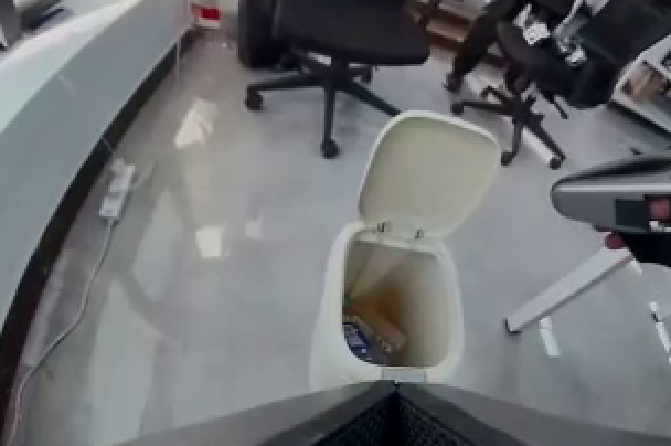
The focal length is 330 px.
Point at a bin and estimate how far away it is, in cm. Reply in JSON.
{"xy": [389, 285], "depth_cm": 69.6}
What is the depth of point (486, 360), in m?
0.900
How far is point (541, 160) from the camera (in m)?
1.659
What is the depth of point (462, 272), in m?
1.063
